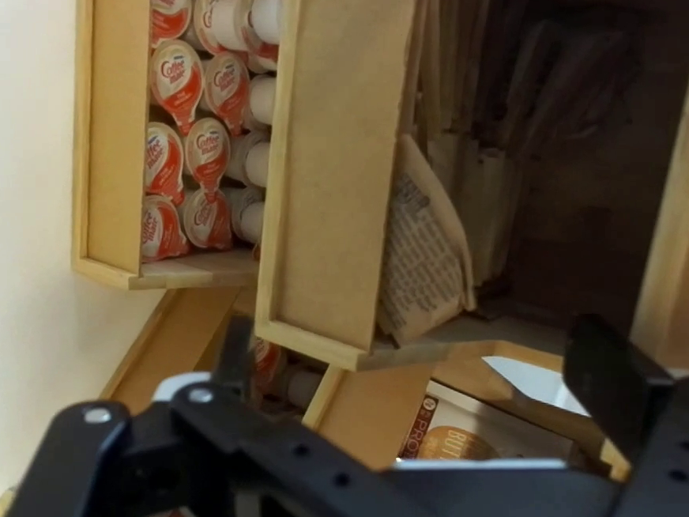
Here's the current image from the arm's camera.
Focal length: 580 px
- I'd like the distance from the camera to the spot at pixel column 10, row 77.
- About 25.3 centimetres.
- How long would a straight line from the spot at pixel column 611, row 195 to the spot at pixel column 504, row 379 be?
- About 10.9 centimetres.
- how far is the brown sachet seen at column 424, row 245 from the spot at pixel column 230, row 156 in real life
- About 17.0 centimetres.
